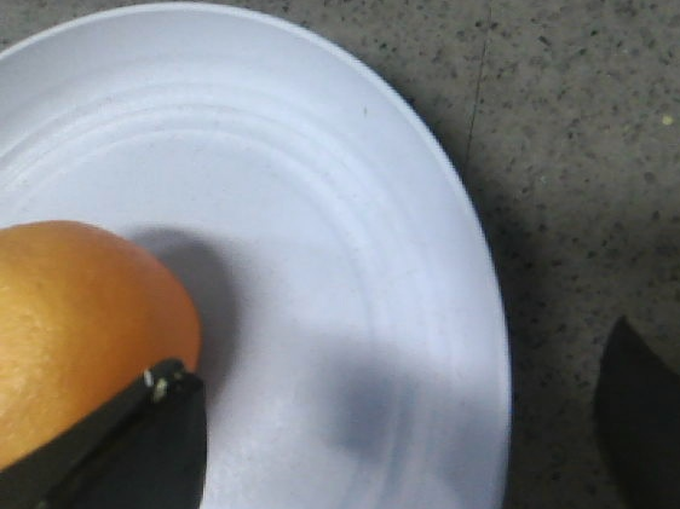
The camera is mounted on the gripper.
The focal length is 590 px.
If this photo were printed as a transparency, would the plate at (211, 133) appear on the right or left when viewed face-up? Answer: Left
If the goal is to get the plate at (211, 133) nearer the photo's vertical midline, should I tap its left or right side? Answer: Left
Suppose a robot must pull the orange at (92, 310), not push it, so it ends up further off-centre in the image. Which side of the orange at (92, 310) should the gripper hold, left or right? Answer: Left
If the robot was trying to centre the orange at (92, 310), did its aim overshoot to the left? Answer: No
